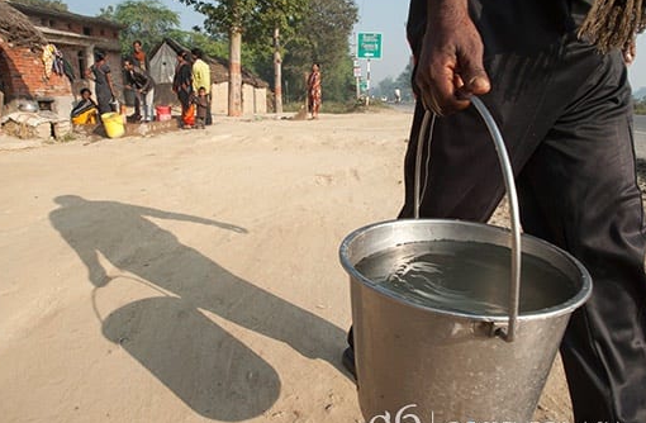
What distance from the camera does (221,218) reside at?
3.51 metres

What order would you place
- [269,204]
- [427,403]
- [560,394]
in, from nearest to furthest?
[427,403]
[560,394]
[269,204]

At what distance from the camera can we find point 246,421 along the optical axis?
4.98ft

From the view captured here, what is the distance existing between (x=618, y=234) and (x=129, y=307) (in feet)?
6.66

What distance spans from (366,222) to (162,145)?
478 cm

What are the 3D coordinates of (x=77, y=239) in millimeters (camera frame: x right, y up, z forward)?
(-1601, -187, 3016)

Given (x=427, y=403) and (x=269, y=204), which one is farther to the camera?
(x=269, y=204)

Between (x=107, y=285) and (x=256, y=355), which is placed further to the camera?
(x=107, y=285)

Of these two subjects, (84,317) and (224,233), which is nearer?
(84,317)

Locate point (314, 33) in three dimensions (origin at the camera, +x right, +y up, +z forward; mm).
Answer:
(-756, 16531, 42625)

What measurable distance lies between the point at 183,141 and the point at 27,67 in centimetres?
748

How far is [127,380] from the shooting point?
1705mm

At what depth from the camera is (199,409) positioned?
1565 mm

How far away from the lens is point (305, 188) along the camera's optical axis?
4394 mm

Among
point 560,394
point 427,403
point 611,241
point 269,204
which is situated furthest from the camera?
point 269,204

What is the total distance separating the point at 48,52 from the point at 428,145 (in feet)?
44.4

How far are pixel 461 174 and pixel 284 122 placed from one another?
11834mm

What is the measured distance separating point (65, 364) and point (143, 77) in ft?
32.7

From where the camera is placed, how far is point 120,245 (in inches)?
116

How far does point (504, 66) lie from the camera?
1.22m

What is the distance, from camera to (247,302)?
229 centimetres

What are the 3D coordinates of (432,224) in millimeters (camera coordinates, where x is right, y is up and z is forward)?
(298, -36, 1239)

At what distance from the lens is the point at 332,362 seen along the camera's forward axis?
5.98 feet
